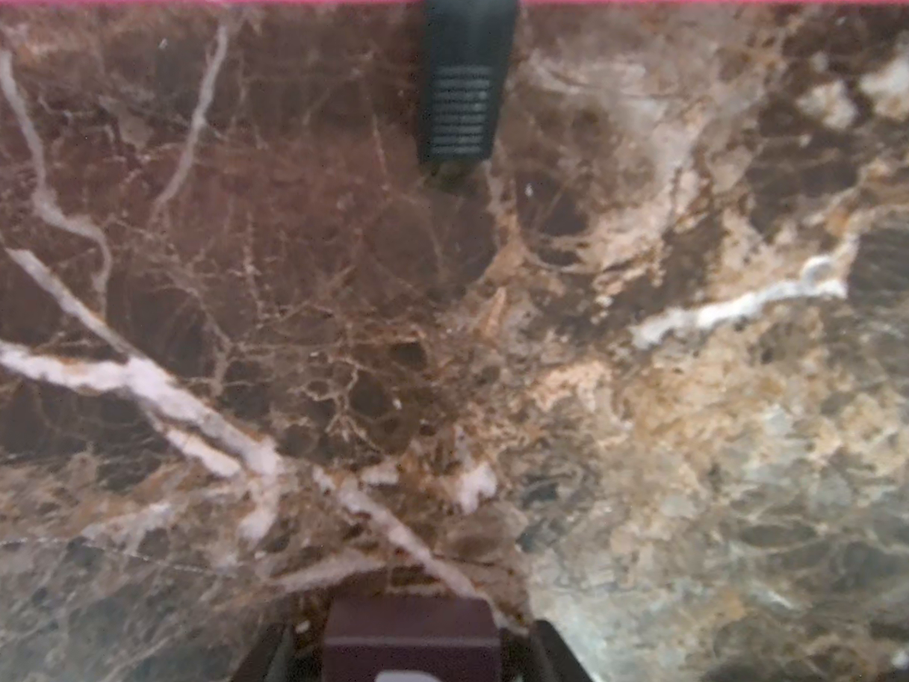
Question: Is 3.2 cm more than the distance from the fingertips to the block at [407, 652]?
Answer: yes

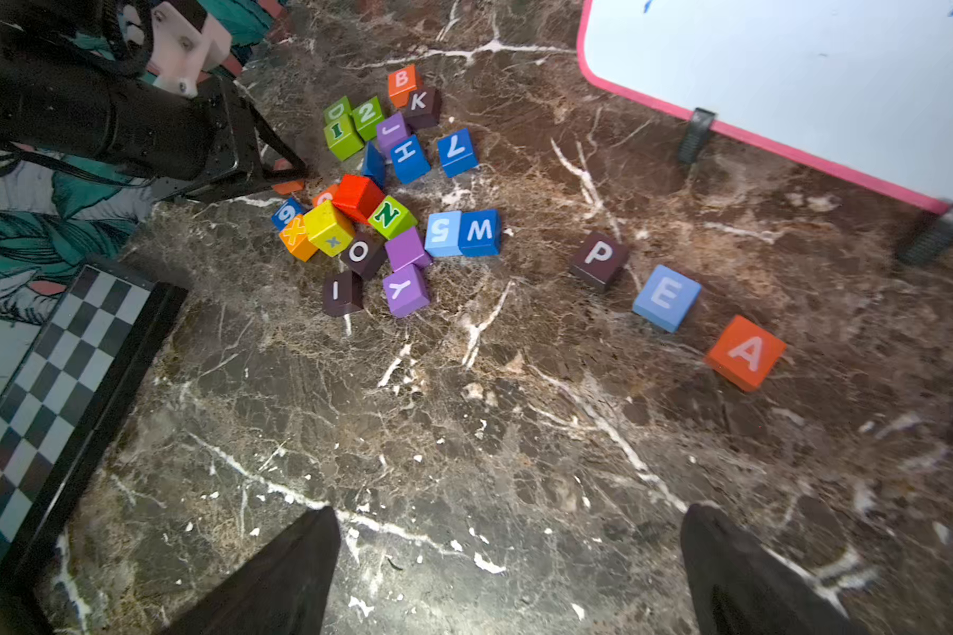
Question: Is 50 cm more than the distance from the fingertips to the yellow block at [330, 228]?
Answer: yes

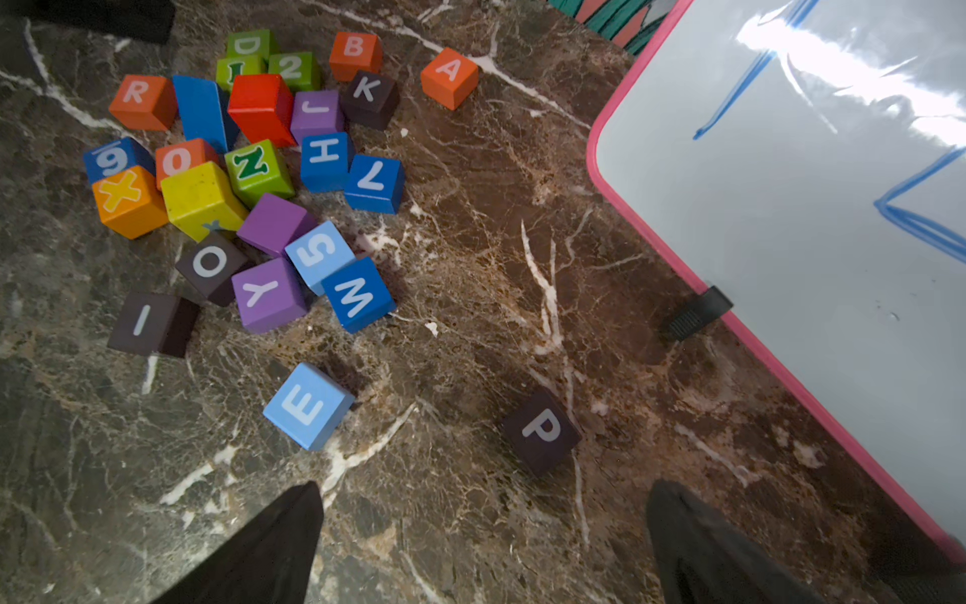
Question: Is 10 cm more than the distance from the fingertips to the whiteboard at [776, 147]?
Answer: no

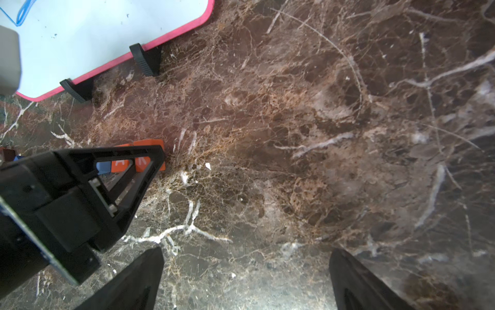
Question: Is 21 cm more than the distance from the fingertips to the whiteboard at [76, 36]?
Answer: no

